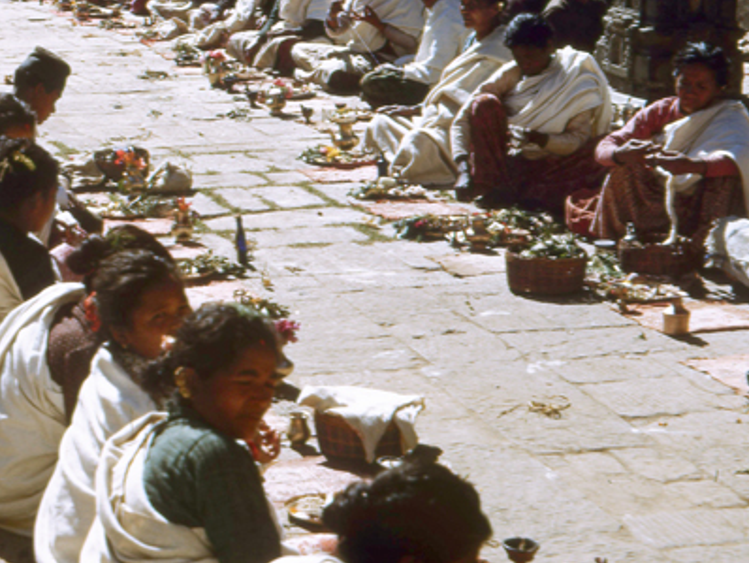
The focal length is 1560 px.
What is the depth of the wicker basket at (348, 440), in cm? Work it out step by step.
Edge pixels: (316, 436), (402, 449)
Actual span ≈ 26.3 cm
Span in the image = √((402 - 316)² + (449 - 436)²) = 87 px
Depth = focal length × actual span / span in the image = 1560 × 26.3 / 87 = 471.6 cm
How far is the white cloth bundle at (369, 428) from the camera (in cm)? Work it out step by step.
Edge pixels: (296, 402), (416, 419)
Actual span ≈ 36.5 cm
Span in the image = √((416 - 296)² + (419 - 402)²) = 121 px
Depth = focal length × actual span / span in the image = 1560 × 36.5 / 121 = 470.6 cm
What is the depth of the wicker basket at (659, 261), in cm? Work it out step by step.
Edge pixels: (620, 262), (699, 258)
Actual span ≈ 33.0 cm
Span in the image = √((699 - 620)² + (262 - 258)²) = 79 px
Depth = focal length × actual span / span in the image = 1560 × 33.0 / 79 = 651.6 cm
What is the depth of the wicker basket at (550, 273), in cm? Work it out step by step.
Edge pixels: (506, 271), (584, 277)
Actual span ≈ 32.0 cm
Span in the image = √((584 - 506)² + (277 - 271)²) = 78 px
Depth = focal length × actual span / span in the image = 1560 × 32.0 / 78 = 640.0 cm
